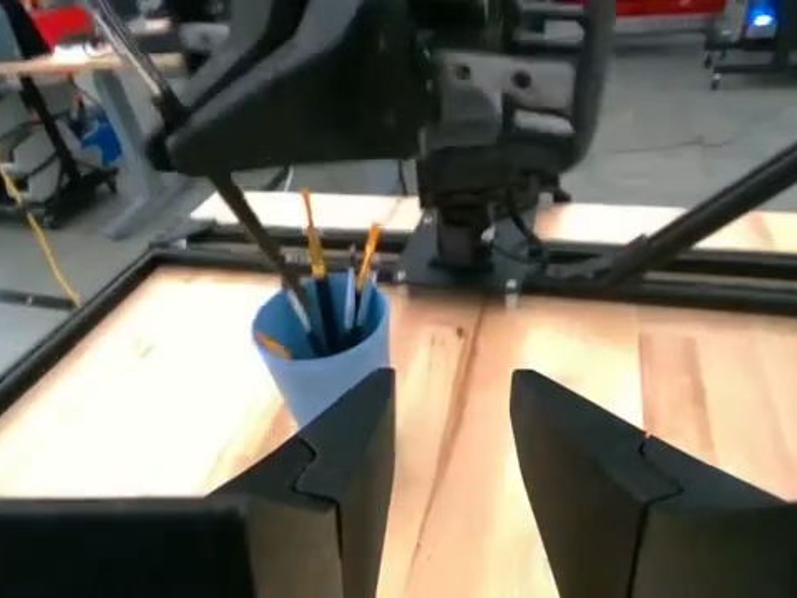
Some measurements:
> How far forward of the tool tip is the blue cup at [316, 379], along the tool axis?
185 mm.
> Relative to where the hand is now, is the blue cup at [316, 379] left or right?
Left.
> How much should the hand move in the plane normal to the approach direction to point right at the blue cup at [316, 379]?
Left by 65 mm / down by 94 mm.
